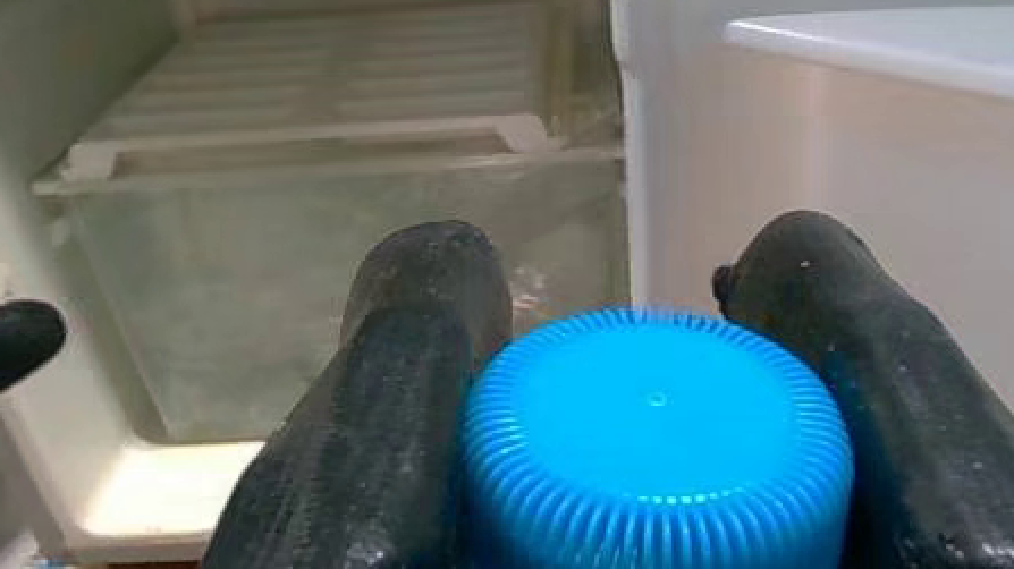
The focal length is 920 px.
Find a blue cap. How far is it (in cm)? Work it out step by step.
Pixel: (658, 461)
Opposite edges: (468, 510), (845, 510)
Size in pixels = 845 - 468 = 377 px
Physical size ≈ 2.6 cm
Depth = focal length · physical size / size in pixels = 920 · 2.6 / 377 = 6.3 cm
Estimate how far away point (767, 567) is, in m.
0.06
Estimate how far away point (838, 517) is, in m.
0.06
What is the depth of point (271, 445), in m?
0.06
